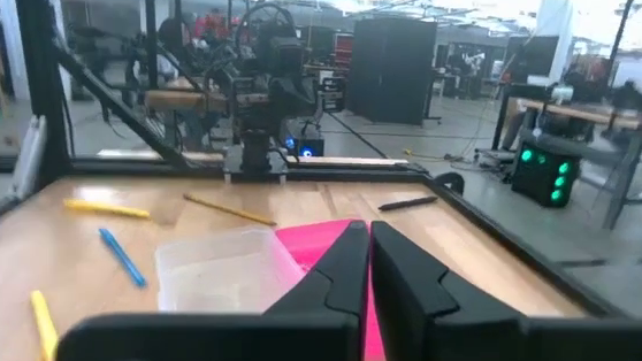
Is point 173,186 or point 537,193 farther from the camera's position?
point 537,193

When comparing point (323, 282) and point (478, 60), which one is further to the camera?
point (478, 60)

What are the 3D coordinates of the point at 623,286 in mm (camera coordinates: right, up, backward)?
(1786, -629, -2143)

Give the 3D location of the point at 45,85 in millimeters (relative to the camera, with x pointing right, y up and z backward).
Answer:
(-468, 161, -643)

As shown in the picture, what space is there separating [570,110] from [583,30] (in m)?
1.338

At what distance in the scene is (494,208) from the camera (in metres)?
3.193

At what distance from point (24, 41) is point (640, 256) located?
3372 mm

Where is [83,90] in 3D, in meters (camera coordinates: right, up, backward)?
(-0.424, 0.162, -0.675)

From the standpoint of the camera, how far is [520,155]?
12.022 feet

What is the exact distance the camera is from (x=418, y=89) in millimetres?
5067

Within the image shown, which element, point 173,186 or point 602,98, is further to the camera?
point 602,98

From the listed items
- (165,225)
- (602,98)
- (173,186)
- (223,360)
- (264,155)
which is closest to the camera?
(223,360)

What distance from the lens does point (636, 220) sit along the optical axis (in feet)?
10.260

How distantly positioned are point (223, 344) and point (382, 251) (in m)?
0.055

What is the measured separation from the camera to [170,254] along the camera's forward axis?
420 mm

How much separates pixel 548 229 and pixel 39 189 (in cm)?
316.9

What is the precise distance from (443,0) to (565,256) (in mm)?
3596

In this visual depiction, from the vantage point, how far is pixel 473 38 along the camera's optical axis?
4.786 metres

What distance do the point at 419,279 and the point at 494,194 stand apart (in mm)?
3817

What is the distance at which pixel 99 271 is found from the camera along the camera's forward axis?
423 mm

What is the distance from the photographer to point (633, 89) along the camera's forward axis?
10.429 ft

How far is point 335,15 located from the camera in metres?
4.801

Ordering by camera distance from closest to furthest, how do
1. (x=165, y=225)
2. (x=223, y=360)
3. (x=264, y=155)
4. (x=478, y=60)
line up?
(x=223, y=360) < (x=165, y=225) < (x=264, y=155) < (x=478, y=60)
